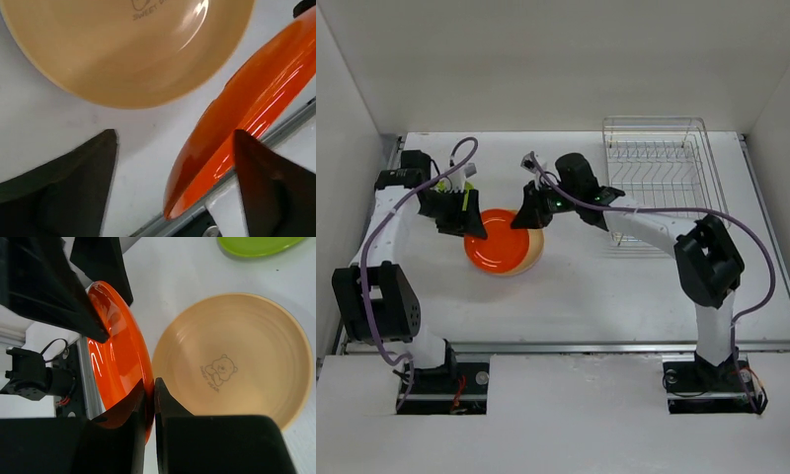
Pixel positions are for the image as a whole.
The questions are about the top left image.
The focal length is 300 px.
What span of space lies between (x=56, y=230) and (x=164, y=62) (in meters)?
0.208

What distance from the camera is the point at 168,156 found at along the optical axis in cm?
35.0

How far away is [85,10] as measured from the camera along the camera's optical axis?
232 millimetres

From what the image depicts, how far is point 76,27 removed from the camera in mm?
232

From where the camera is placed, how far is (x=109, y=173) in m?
0.143

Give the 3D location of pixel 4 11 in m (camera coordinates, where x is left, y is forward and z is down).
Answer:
(0.095, 0.190, -0.067)

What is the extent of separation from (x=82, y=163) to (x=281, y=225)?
0.067 meters

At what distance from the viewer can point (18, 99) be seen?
256 mm

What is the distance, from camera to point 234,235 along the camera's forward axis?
467mm

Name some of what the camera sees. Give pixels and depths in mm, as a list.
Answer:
- orange plate [268, 86]: 123 mm

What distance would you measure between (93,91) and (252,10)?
153mm

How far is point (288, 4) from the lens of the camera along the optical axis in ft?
1.089

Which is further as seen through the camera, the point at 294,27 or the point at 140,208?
the point at 140,208

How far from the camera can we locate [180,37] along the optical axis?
275mm

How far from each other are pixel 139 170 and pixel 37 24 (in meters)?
0.188

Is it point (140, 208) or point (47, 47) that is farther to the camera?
point (140, 208)

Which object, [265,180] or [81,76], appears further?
[81,76]

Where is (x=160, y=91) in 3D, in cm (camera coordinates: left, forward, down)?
(-0.2, 26.8, -2.5)
